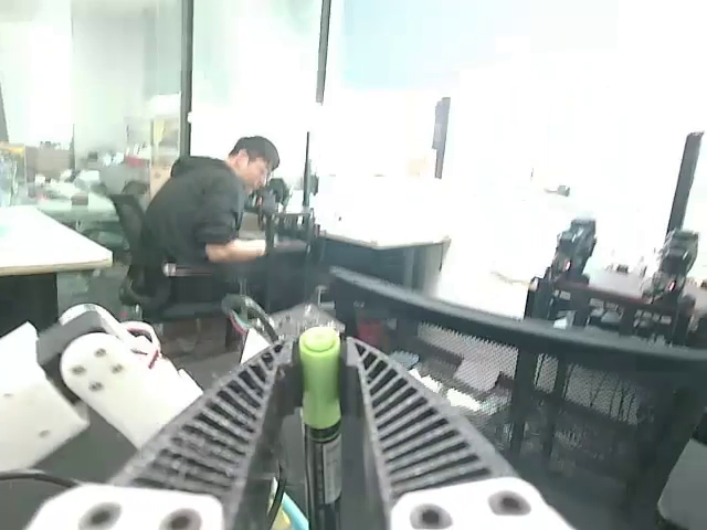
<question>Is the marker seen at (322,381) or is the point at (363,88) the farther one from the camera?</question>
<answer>The point at (363,88).</answer>
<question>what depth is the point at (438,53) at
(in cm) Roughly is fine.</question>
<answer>Maybe 256 centimeters.</answer>
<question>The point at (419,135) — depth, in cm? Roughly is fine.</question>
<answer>About 264 centimeters from the camera.</answer>
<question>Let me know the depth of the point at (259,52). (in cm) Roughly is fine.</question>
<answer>It's 275 centimeters away.</answer>
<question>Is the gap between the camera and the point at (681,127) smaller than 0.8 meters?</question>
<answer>No</answer>
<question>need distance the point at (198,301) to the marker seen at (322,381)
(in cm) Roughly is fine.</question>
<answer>Somewhere around 186 centimeters.</answer>
